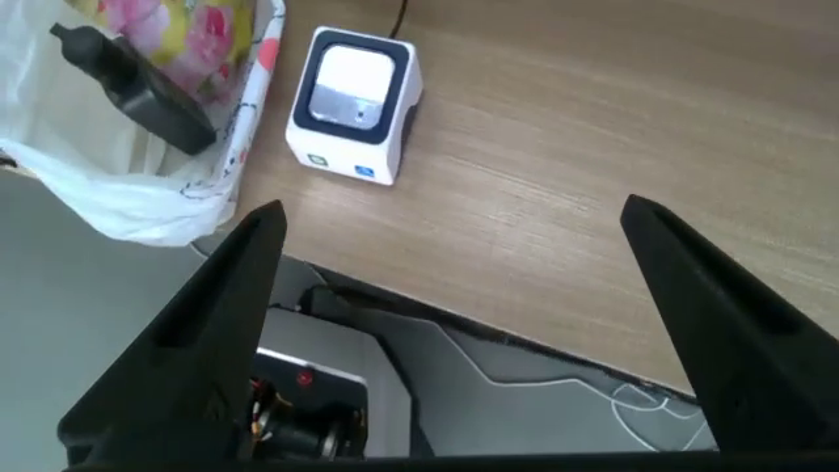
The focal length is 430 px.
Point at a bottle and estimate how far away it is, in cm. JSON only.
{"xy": [140, 91], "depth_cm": 33.3}
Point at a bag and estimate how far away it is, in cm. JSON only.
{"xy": [152, 194], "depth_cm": 32.9}
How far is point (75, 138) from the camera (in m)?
0.38
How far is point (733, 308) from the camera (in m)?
0.08
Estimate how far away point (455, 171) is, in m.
0.41
